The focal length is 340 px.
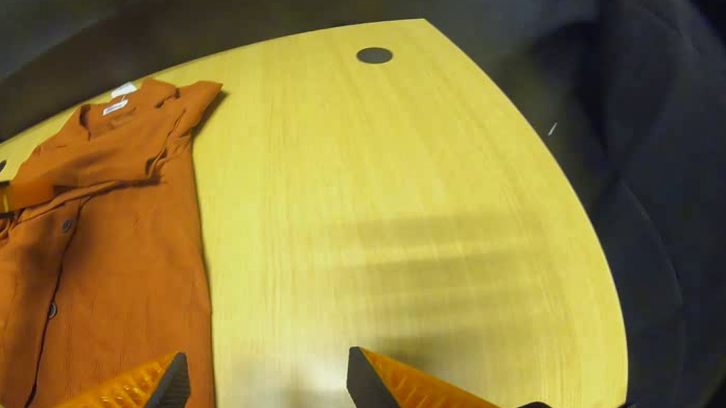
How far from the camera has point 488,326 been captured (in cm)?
23.8

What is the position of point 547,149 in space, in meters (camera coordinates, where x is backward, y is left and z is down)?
(-0.334, -0.214, -0.069)

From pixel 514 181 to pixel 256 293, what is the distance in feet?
0.899

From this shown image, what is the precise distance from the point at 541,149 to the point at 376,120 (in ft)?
0.643

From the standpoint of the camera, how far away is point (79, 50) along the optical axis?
0.390m

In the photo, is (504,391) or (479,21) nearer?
(504,391)

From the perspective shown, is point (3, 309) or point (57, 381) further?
point (3, 309)

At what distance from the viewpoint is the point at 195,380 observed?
0.695ft

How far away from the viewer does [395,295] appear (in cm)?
26.0

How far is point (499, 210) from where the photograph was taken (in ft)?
0.976

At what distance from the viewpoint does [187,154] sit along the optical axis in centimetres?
36.4

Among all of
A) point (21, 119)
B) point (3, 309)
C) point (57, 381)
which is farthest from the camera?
point (21, 119)

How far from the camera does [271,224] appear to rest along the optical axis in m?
0.307

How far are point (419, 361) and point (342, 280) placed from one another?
3.90 inches

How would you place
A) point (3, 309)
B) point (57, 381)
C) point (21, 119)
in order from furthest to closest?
point (21, 119), point (3, 309), point (57, 381)

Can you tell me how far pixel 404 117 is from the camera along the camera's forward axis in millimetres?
381

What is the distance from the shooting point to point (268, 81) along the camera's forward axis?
0.458m

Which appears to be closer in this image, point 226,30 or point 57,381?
point 57,381

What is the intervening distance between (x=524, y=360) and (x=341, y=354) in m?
0.150

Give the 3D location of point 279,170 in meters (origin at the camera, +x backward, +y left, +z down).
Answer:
(-0.348, 0.088, -0.041)

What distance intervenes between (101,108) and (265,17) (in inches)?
14.54

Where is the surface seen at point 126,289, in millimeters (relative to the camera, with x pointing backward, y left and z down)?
(-259, 227, 97)

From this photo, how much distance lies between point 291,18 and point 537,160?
1.570ft
